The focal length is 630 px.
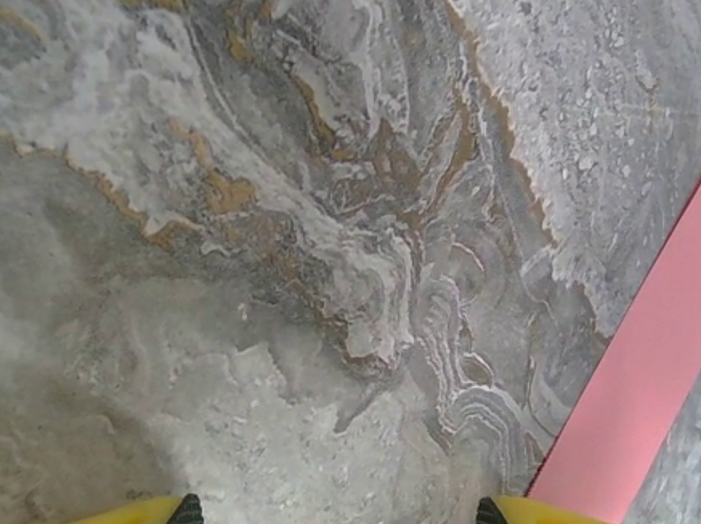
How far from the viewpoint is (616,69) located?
0.150 metres

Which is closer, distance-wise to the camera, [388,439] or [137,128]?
[137,128]

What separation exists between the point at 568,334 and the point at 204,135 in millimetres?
124

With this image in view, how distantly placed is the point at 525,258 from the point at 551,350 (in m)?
0.035

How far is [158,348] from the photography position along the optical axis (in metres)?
0.085

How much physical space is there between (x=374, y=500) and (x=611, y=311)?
0.324 ft

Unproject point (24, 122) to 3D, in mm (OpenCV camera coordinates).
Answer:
(-35, -15, 67)

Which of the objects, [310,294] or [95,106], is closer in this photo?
[95,106]

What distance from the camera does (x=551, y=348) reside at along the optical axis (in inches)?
6.56

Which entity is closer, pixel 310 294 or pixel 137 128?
pixel 137 128

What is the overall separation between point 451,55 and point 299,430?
7.0 centimetres

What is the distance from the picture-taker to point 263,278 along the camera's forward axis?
3.72 inches

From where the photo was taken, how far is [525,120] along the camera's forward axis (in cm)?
13.0

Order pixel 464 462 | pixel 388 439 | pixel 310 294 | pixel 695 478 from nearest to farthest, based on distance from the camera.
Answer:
1. pixel 310 294
2. pixel 388 439
3. pixel 464 462
4. pixel 695 478

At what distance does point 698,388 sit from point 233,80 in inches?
10.57

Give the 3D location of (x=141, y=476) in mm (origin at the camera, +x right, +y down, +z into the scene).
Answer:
(-30, 31, 89)

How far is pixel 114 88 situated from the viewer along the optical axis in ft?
0.237

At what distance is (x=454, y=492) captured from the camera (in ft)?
0.504

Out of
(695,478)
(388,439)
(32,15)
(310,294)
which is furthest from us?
(695,478)

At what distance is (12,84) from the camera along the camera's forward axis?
6.5 centimetres

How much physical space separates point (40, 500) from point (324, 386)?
49 mm

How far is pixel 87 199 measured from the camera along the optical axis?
73 mm

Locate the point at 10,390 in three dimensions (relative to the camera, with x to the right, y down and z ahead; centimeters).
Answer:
(-4.1, 1.5, 7.3)
